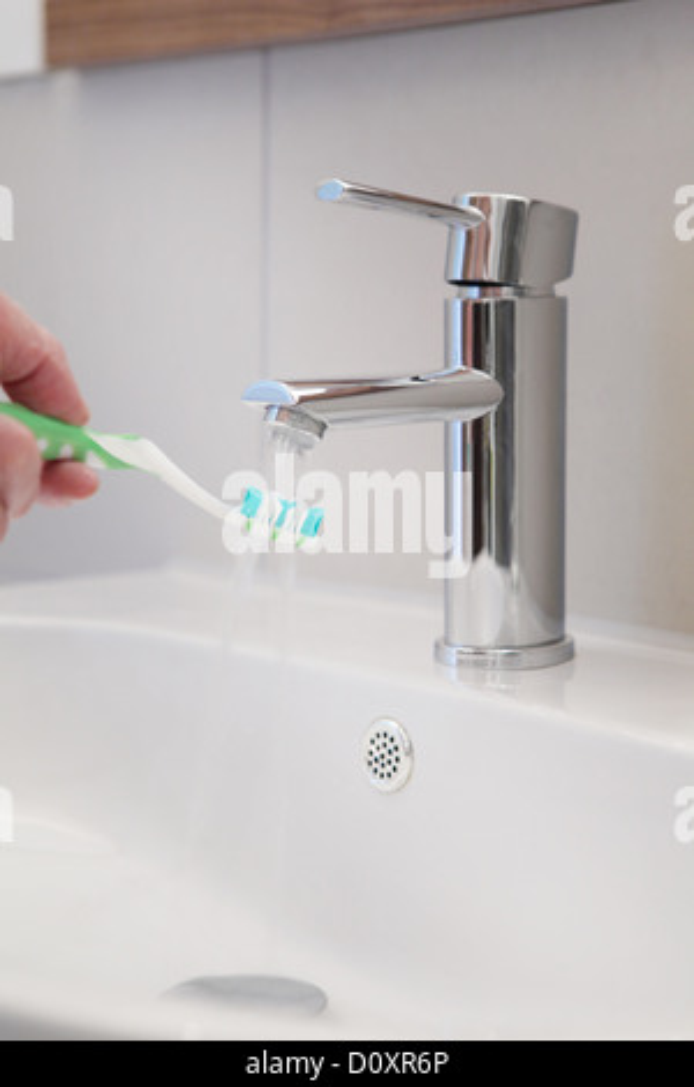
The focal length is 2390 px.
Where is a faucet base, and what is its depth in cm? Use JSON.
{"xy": [505, 655], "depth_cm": 86.0}
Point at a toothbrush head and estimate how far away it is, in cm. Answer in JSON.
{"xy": [271, 526], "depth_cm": 77.9}
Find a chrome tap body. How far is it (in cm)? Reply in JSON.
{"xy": [482, 422], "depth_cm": 84.7}
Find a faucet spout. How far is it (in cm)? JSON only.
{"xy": [375, 401], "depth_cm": 80.3}
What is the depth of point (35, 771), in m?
0.967
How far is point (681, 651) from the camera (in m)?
0.896
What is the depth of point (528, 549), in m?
0.855
